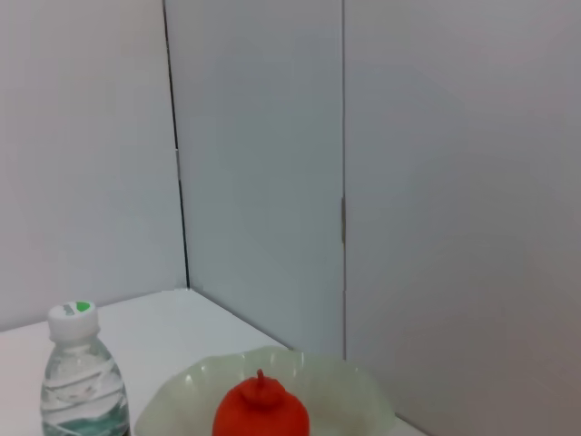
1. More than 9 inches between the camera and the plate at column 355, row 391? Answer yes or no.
Yes
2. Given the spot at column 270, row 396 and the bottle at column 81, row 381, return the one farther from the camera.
The spot at column 270, row 396
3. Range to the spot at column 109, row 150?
~32.3 inches
